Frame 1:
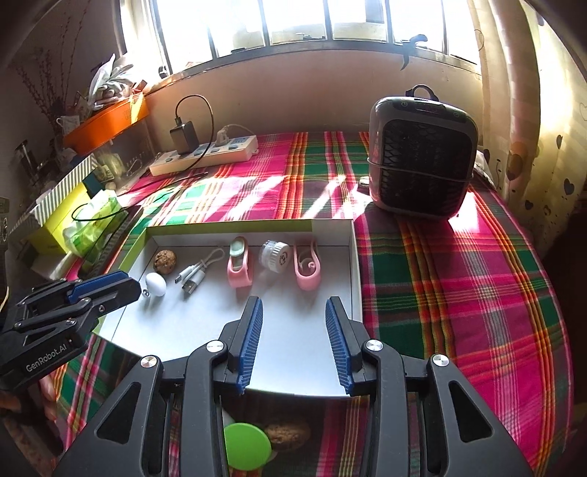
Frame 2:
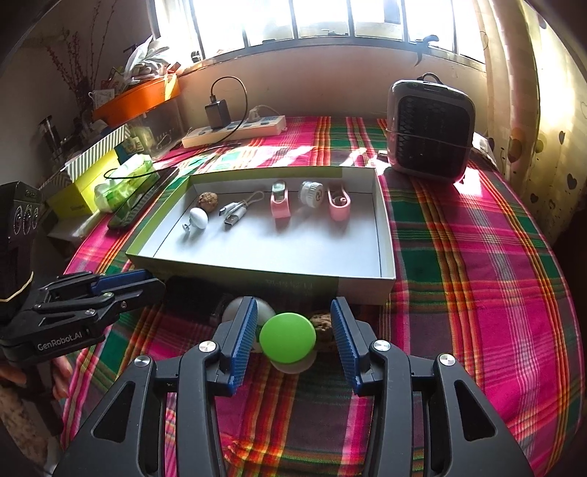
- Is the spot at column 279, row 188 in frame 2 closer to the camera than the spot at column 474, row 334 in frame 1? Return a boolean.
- false
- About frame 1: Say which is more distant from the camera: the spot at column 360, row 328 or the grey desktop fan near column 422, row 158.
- the grey desktop fan near column 422, row 158
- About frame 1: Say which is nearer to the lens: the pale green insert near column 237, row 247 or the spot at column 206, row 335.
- the spot at column 206, row 335
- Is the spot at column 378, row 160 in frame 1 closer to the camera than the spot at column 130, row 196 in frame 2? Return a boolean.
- true
